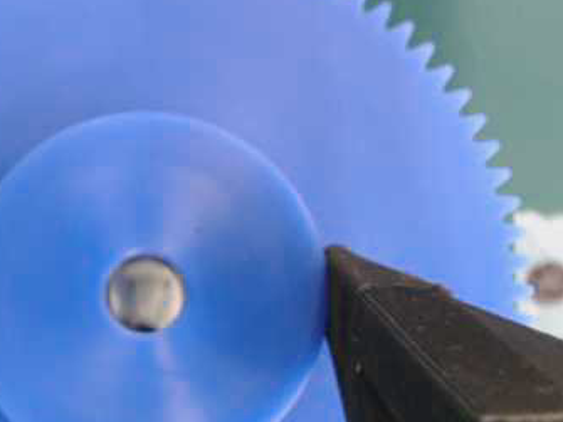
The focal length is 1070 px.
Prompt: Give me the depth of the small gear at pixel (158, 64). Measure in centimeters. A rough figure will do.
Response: approx. 16 centimeters

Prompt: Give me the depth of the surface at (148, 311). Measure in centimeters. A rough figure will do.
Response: approx. 15 centimeters

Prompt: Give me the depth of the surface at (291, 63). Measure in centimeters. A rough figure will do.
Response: approx. 16 centimeters

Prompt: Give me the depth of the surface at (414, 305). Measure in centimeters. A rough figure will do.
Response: approx. 12 centimeters

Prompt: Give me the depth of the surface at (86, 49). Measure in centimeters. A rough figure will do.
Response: approx. 16 centimeters

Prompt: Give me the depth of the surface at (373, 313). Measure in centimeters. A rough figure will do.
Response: approx. 12 centimeters

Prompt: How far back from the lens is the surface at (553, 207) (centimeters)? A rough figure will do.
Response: approx. 25 centimeters

